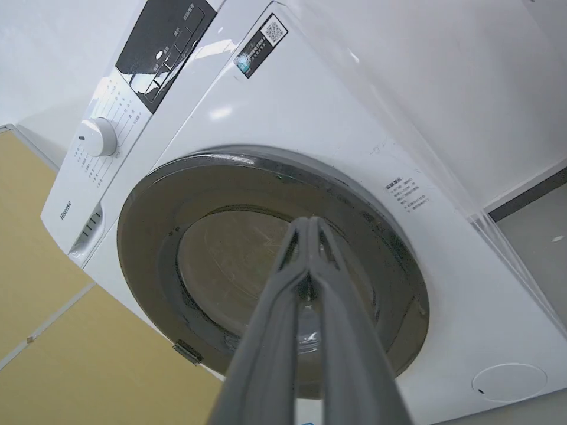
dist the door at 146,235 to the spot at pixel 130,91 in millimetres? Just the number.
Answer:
207
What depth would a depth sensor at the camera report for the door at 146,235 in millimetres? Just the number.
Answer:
461
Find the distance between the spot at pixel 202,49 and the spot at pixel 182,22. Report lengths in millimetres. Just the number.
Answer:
37
